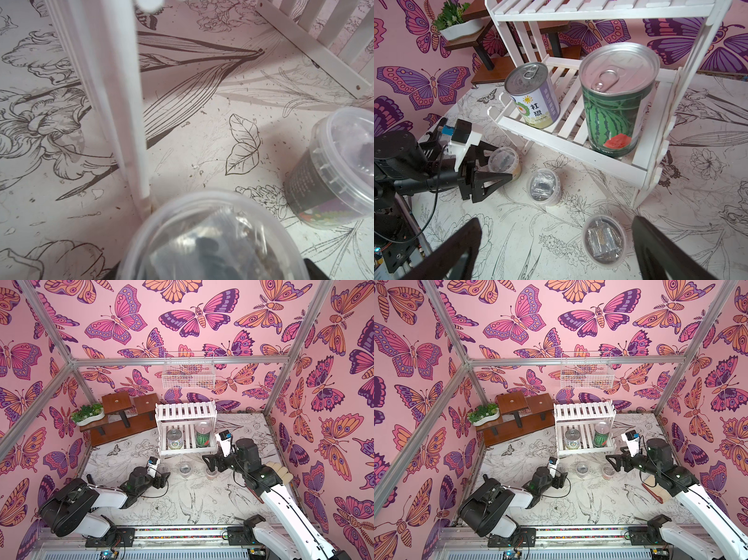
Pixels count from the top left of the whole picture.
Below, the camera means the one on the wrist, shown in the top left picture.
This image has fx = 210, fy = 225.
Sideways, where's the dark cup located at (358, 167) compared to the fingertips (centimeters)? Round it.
Right by 8 cm
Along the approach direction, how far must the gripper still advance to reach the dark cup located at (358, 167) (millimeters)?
41 mm
